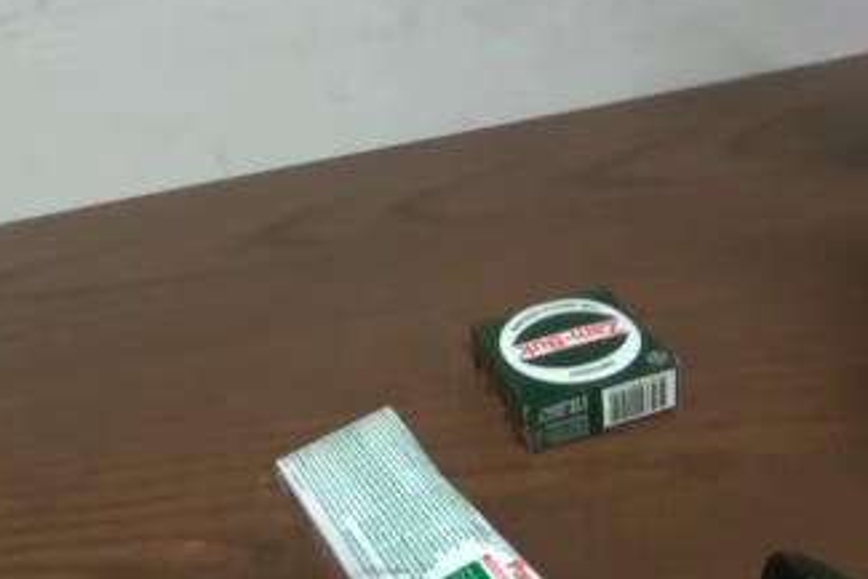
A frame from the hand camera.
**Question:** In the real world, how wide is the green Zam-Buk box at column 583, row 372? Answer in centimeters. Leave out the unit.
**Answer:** 6.5

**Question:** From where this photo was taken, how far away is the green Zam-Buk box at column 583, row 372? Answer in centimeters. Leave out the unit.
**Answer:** 33.5

